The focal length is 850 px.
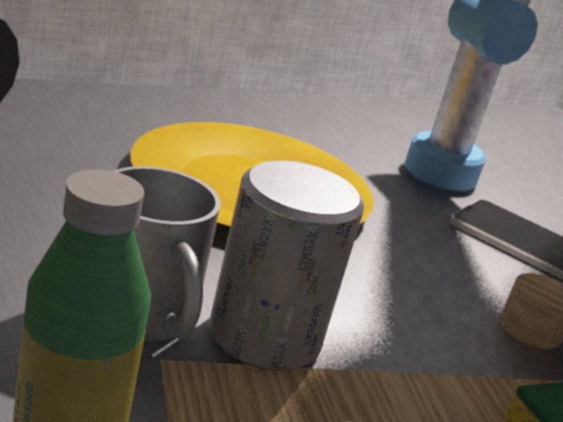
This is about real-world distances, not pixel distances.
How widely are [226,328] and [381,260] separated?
200mm

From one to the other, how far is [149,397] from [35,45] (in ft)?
1.576

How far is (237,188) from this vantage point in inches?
28.41

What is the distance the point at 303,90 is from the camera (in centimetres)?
99.7

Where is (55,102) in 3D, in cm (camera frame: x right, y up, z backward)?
(-21.6, 10.4, -80.9)

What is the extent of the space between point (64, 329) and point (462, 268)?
43.0 cm

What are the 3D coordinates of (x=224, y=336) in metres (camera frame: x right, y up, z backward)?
(-0.034, -0.076, -0.513)

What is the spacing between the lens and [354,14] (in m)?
0.975

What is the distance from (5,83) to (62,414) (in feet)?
0.655

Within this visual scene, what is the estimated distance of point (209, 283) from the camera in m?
0.587

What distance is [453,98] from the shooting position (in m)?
0.810

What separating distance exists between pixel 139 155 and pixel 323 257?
0.922ft

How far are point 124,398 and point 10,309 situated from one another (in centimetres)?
17.8

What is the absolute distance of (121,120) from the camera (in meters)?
0.807

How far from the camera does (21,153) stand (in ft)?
2.288

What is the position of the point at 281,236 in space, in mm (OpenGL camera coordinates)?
(0, -14, -470)

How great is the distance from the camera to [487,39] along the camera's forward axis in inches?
30.00

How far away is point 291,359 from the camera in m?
0.510
